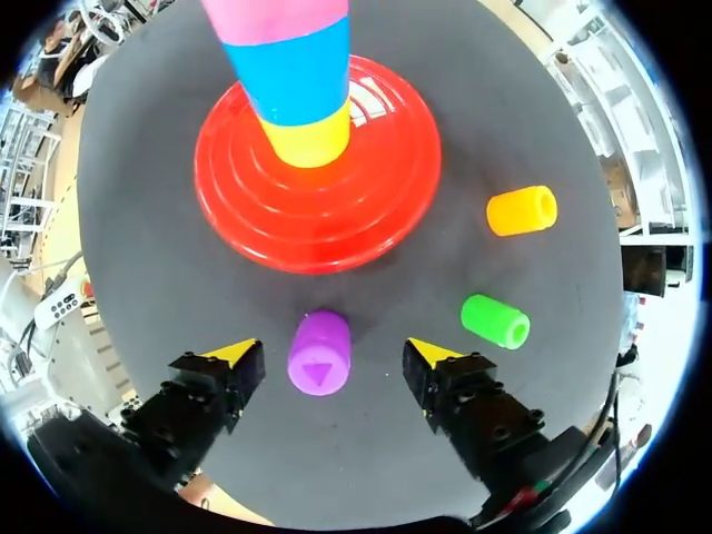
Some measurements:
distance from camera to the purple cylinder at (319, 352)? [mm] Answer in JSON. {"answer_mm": 101}
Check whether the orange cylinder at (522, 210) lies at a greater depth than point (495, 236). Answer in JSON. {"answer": false}
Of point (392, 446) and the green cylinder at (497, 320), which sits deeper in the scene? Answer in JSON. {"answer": "point (392, 446)"}
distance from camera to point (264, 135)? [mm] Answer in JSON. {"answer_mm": 125}
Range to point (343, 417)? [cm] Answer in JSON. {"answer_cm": 15.8}
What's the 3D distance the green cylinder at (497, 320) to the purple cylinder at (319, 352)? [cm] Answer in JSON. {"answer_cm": 10.5}
